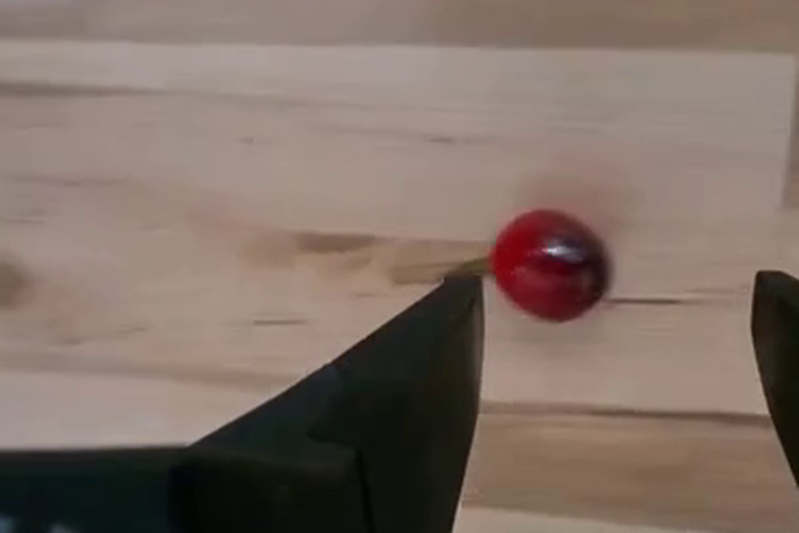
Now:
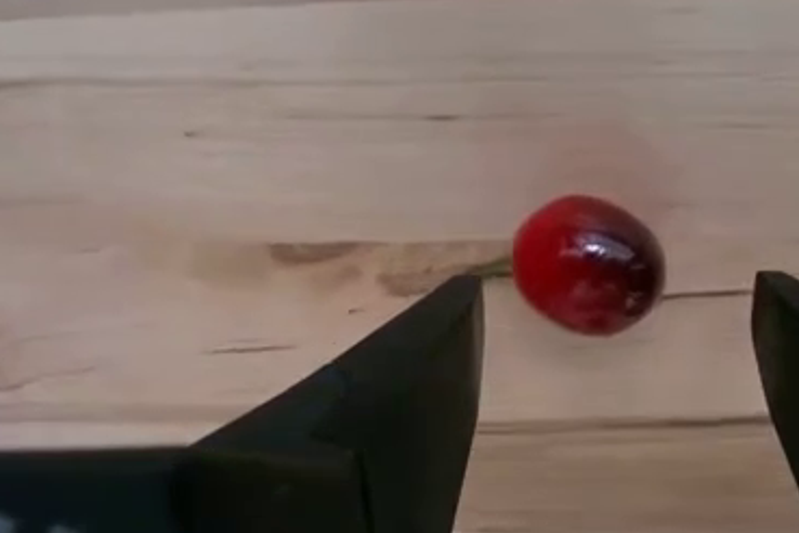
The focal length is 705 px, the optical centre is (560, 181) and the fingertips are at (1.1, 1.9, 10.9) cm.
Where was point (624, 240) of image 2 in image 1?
[583, 250]
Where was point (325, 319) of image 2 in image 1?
[337, 301]
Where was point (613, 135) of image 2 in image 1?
[579, 164]
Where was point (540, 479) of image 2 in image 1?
[514, 457]
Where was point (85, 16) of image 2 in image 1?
[181, 43]
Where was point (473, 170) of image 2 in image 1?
[464, 183]
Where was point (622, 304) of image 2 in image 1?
[580, 302]
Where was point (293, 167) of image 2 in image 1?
[325, 172]
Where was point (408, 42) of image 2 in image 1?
[423, 80]
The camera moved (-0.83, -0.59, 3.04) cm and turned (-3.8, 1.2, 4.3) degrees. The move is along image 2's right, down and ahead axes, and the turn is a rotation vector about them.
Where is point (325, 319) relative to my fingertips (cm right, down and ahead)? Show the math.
In image 1: (337, 301)
Lens distortion: small
Without the rotation = (337, 301) rotated by (3.8, -1.2, -4.3) degrees = (331, 271)
Parallax in y = 271 - 319 = -48 px
Pixels from centre = 271 - 181 = 90 px
Depth = (focal length * move down - pixels from centre * move ahead) / parallax = (705 * (-0.59) - 90 * 3.04) / (-48) = (-415.95 - 273.6) / (-48) = -689.55 / (-48) = 14.4 cm
Right of the camera = (x - centre x) * depth / focal length = (325 - 560) * 14.4 / 705 = -4.8 cm
Down from the camera = (y - centre y) * depth / focal length = (319 - 181) * 14.4 / 705 = 2.8 cm
From the fingertips = (right, down, depth) - fingertips = (-4.8, 2.8, 14.4) - (1.1, 1.9, 10.9) = (-5.9, 0.9, 3.5) cm
Between the fingers? no
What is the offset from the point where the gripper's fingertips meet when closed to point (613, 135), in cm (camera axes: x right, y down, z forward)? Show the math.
In image 1: (579, 164)
Lens distortion: small
Without the rotation = (579, 164) rotated by (3.8, -1.2, -4.3) degrees = (561, 116)
Parallax in x = 561 - 613 = -52 px
Pixels from centre = 561 - 560 = 1 px
Depth = (focal length * move right - pixels from centre * move ahead) / parallax = (705 * (-0.83) - 1 * 3.04) / (-52) = (-585.15 - 3.04) / (-52) = -588.19 / (-52) = 11.3 cm
Right of the camera = (x - centre x) * depth / focal length = (613 - 560) * 11.3 / 705 = 0.8 cm
Down from the camera = (y - centre y) * depth / focal length = (135 - 181) * 11.3 / 705 = -0.7 cm
From the fingertips = (right, down, depth) - fingertips = (0.8, -0.7, 11.3) - (1.1, 1.9, 10.9) = (-0.3, -2.6, 0.4) cm
Between the fingers? no
